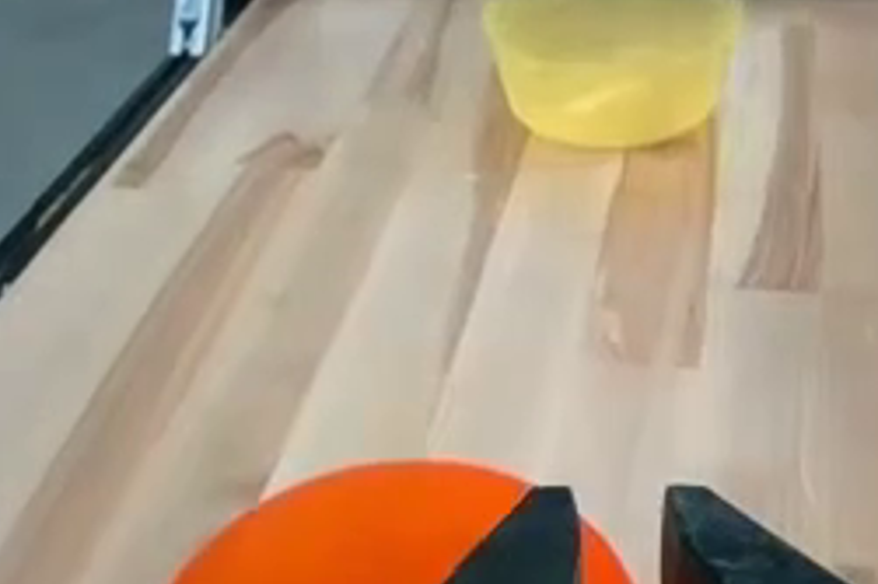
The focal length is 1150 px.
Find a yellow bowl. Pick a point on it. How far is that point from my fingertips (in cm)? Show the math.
Where the fingertips would meet: at (639, 551), depth ~ 10.9 cm
Yellow bowl: at (613, 29), depth ~ 55.6 cm
Ahead = object depth - fingertip depth = 55.6 - 10.9 = 44.7 cm
Right of the fingertips ~ 3.1 cm
Down from the fingertips ~ -17.8 cm
Total distance = sqrt(ahead**2 + right**2 + down**2) = sqrt(44.7**2 + 3.1**2 + (-17.8)**2) = 48.2 cm
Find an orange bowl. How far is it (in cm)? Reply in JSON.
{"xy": [316, 571], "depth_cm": 31.0}
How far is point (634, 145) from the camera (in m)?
0.513
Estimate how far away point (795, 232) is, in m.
0.459
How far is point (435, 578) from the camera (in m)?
0.320
